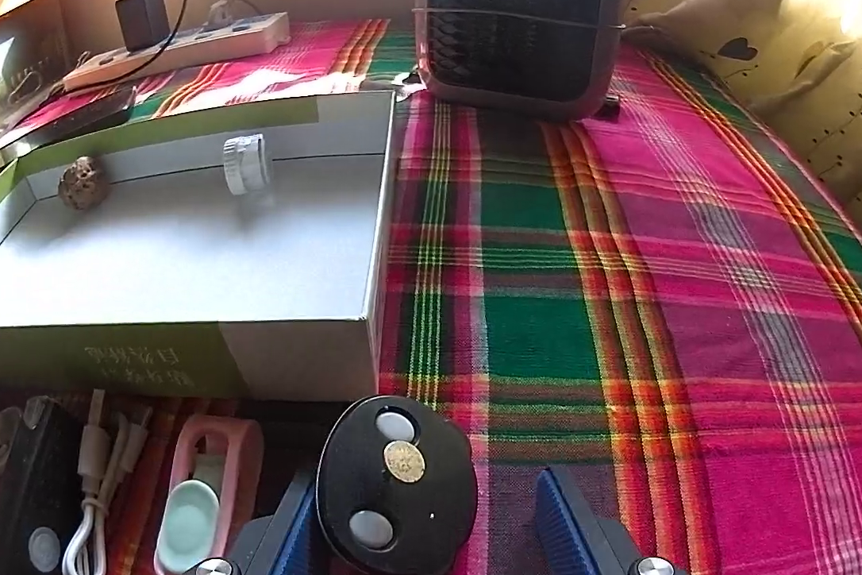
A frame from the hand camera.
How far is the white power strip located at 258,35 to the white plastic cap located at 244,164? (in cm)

Somewhere around 26.9cm.

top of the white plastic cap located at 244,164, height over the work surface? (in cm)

Its top is 2.8cm up.

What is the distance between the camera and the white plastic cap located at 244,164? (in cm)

Close to 19.1cm.

